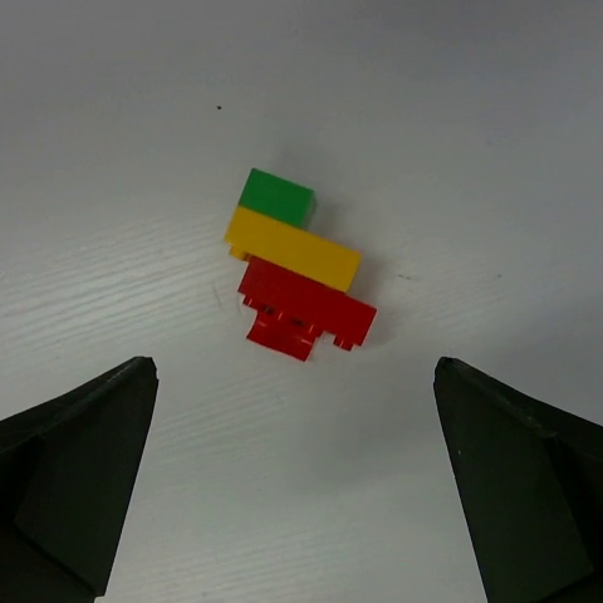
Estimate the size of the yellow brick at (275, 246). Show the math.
Actual span ≈ 6.2 cm
Opposite edges: (229, 228), (353, 276)
Span in pixels = √((353 - 229)² + (276 - 228)²) = 133 px
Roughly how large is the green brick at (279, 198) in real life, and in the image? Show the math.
Actual span ≈ 3.4 cm
Opposite edges: (245, 185), (312, 212)
Span in pixels = √((312 - 245)² + (212 - 185)²) = 72 px
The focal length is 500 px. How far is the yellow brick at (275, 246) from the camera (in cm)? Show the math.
Distance = focal length × actual span / span in pixels = 500 × 6.2 / 133 = 23.3 cm
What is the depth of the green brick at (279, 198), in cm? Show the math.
Distance = focal length × actual span / span in pixels = 500 × 3.4 / 72 = 23.6 cm
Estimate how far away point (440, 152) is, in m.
0.253
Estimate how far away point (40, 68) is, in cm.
27.8
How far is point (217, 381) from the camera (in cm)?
26.6
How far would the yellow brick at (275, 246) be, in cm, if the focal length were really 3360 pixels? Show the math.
Distance = focal length × actual span / span in pixels = 3360 × 6.2 / 133 = 156.6 cm
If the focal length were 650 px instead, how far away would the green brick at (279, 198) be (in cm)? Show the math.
Distance = focal length × actual span / span in pixels = 650 × 3.4 / 72 = 30.7 cm
